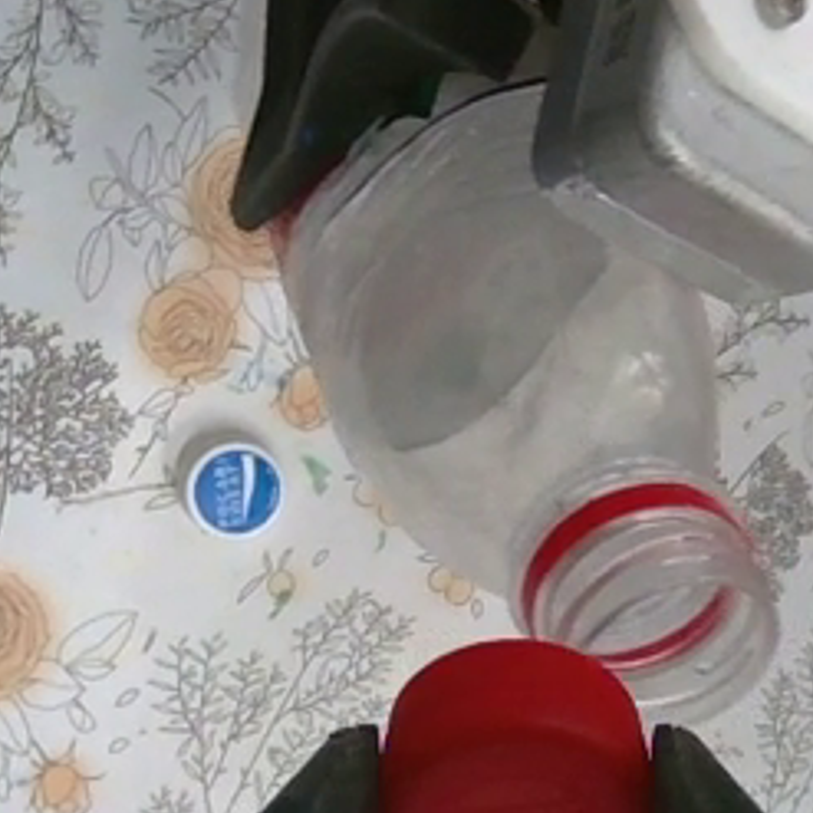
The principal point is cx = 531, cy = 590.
- where is the bottle relative to the camera? answer as x, y, z in mm, using x right, y down, z forward.
= (-3, -31, 184)
